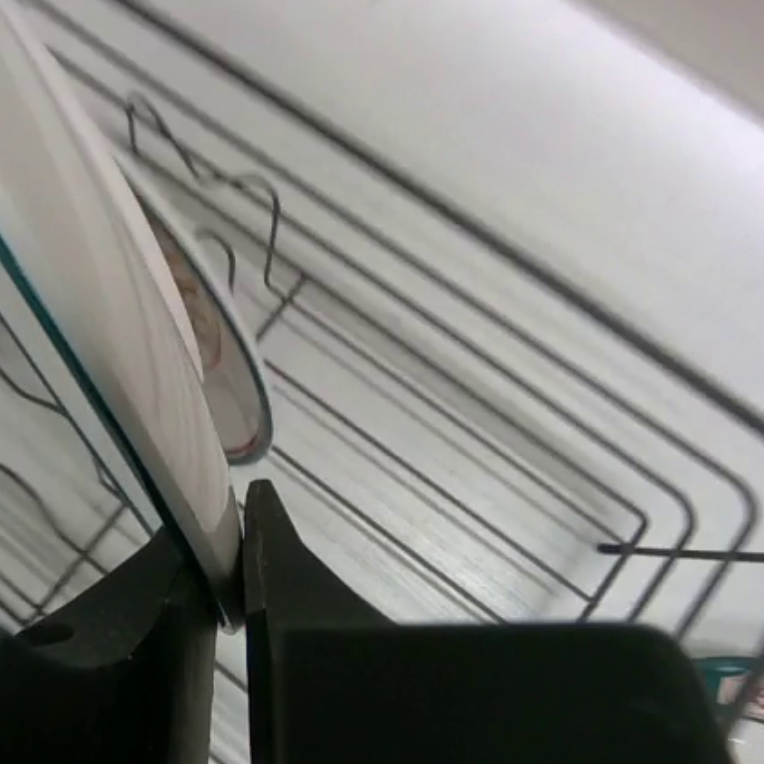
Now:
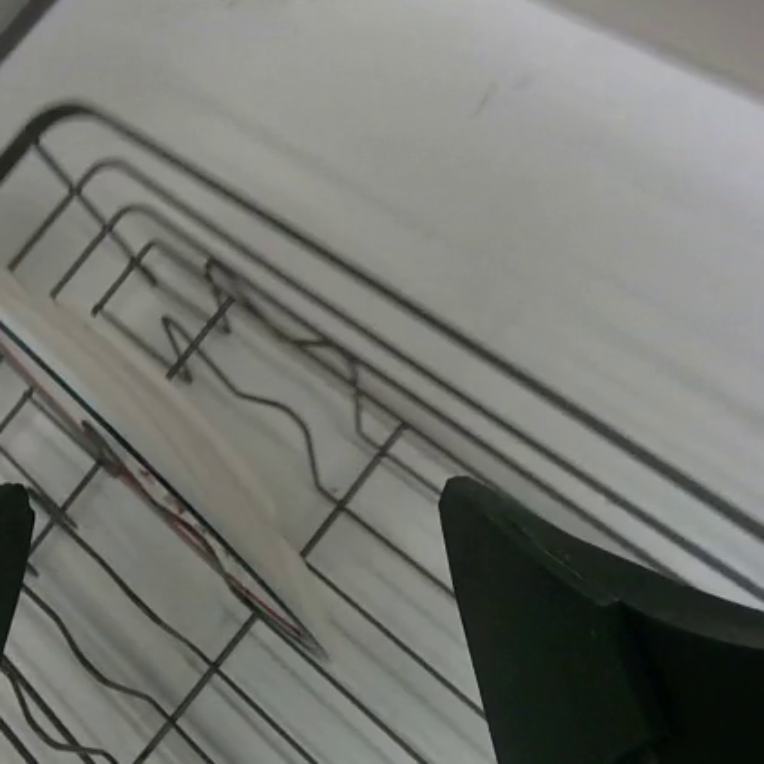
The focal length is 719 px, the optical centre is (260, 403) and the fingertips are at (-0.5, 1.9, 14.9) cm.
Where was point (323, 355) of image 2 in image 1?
[228, 201]
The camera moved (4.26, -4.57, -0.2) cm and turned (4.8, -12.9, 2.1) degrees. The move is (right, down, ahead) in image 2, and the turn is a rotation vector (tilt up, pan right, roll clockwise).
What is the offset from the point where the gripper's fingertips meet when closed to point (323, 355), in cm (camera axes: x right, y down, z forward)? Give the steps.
Same point in image 1: (228, 201)
Lens distortion: small
With the camera's turn undone = (228, 201) rotated by (-4.8, 12.9, -2.1) degrees = (384, 261)
Parallax in y = 261 − 355 = -94 px
Pixels from centre = 261 − 403 = -142 px
Depth = (focal length × move down − pixels from centre × move ahead) / parallax = (719 × (-4.57) − (-142) × (-0.2)) / (-94) = (-3285.83 − 28.4) / (-94) = -3314.23 / (-94) = 35.3 cm
Right of the camera = (x − centre x) × depth / focal length = (323 − 260) × 35.3 / 719 = 3.1 cm
Down from the camera = (y − centre y) × depth / focal length = (355 − 403) × 35.3 / 719 = -2.4 cm
Offset = (right, down, depth) − fingertips = (3.1, -2.4, 35.3) − (-0.5, 1.9, 14.9) = (3.6, -4.3, 20.4) cm
Between the fingers? no
